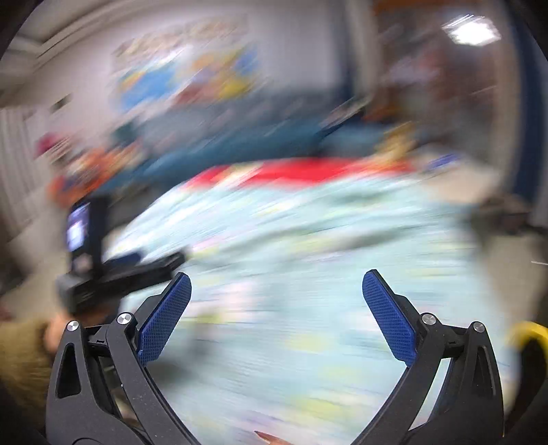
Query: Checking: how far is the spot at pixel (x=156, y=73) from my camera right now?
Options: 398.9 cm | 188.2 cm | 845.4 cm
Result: 188.2 cm
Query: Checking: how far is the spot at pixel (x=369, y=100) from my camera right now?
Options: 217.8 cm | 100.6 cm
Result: 217.8 cm
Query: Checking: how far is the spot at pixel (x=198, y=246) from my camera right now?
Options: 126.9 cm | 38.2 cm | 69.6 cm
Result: 38.2 cm
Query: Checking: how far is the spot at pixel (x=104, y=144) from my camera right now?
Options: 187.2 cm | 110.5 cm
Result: 187.2 cm
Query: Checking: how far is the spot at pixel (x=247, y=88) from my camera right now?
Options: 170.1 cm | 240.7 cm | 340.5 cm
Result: 240.7 cm
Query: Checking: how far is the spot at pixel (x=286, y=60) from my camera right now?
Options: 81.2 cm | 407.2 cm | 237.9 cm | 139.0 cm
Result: 237.9 cm
